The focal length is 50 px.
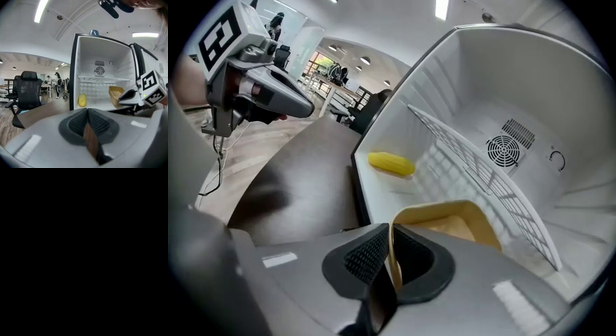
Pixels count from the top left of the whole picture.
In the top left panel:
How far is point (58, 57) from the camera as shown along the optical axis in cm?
241.8

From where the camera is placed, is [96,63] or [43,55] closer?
[96,63]

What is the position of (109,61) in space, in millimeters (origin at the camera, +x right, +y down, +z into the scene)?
(259, -232, 438)

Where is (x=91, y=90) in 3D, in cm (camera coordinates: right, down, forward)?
(6.9, 5.5, 43.9)

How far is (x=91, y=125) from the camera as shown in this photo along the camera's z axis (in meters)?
0.09

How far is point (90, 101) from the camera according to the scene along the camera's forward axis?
13.88 inches

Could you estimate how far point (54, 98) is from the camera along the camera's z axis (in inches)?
108.14

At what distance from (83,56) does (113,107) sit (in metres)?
0.44

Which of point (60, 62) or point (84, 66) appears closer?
point (84, 66)

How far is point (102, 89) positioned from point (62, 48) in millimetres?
3343

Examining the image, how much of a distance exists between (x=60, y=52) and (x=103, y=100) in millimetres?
3253

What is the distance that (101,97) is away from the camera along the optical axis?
0.42m

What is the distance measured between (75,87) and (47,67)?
581.5 cm

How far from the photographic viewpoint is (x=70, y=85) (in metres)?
0.23

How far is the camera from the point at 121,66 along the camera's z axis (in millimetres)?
366

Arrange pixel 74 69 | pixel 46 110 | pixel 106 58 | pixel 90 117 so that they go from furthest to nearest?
pixel 106 58 → pixel 46 110 → pixel 74 69 → pixel 90 117

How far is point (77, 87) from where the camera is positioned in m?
0.28
